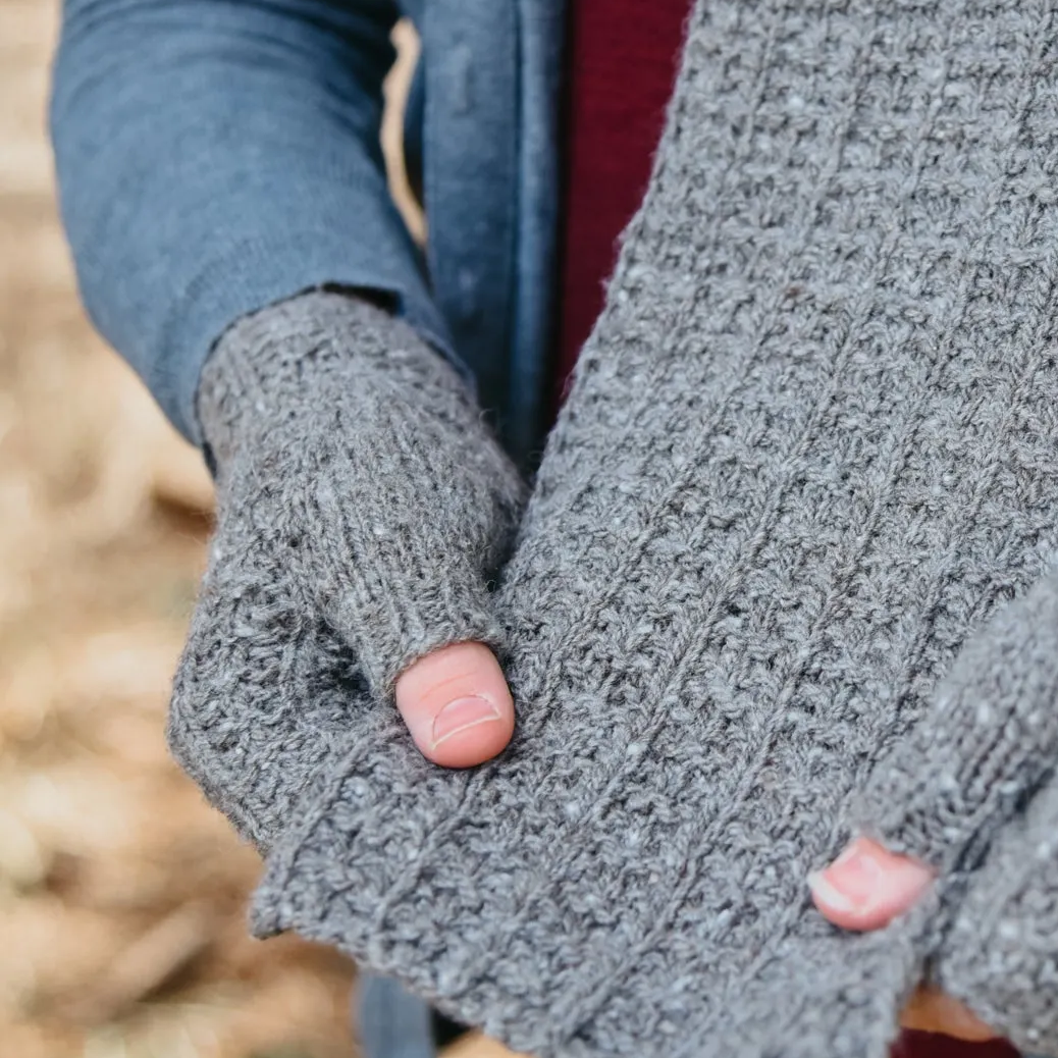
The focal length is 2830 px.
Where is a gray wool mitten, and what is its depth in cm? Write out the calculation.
Location: (328, 544)
Edge pixels: (259, 842), (385, 312)
Span in the image = √((385 - 259)² + (842 - 312)²) = 545 px
Real span ≈ 13.0 cm
Distance = focal length · real span / span in the image = 2830 · 13.0 / 545 = 67.5 cm
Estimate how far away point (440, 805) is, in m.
0.652
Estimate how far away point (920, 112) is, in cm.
68.8
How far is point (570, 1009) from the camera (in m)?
0.630
